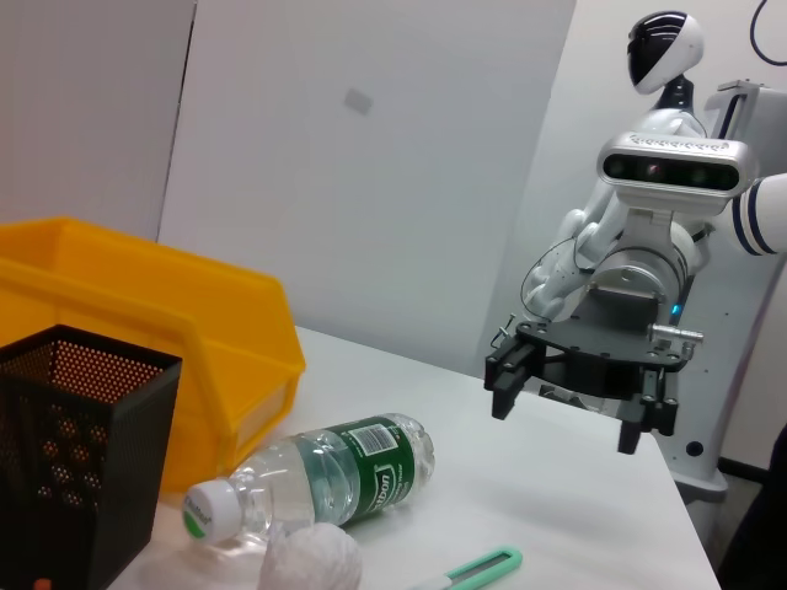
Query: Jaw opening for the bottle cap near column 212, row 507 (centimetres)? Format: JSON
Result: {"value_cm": 3.2}
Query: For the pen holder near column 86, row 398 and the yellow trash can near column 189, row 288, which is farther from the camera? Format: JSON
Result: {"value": "yellow trash can"}
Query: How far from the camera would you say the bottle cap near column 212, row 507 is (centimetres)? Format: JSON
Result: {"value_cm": 39.0}
